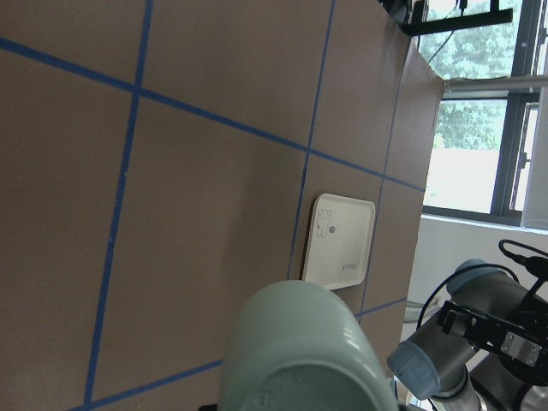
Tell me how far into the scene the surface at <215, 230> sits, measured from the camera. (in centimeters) about 61.9 cm
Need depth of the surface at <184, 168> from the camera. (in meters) about 0.553 m
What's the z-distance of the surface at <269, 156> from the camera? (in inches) about 27.5 in
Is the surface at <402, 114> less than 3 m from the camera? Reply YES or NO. YES
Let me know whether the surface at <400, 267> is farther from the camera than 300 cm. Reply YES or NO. NO
